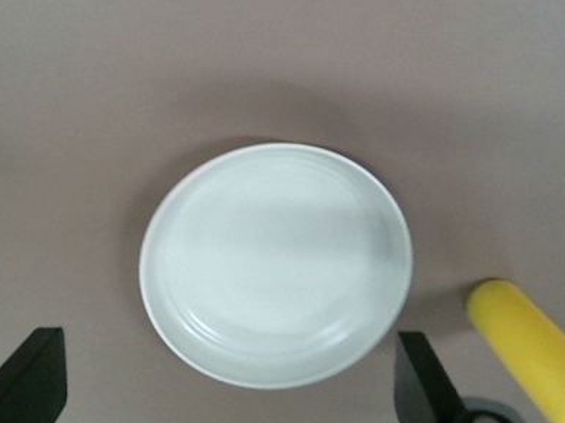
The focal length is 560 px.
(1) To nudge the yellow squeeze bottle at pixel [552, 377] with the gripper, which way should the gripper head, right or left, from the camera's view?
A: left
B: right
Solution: B
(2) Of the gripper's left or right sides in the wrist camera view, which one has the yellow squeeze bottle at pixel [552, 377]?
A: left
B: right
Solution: B
